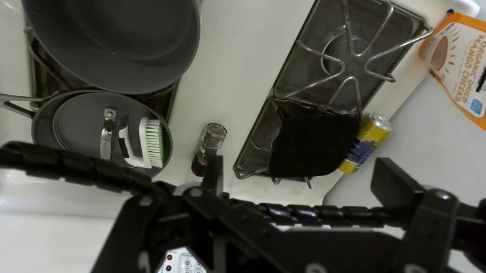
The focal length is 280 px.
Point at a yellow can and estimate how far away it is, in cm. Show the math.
Position in the image: (365, 143)
Edges: (352, 174), (381, 116)
Size in pixels = sqrt((381 - 352)^2 + (174 - 116)^2) = 65 px
Actual size ≈ 14.6 cm
Depth = focal length * actual size / size in pixels = 280 * 14.6 / 65 = 62.9 cm
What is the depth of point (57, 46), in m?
0.317
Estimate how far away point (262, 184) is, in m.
0.703
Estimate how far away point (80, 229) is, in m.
0.654
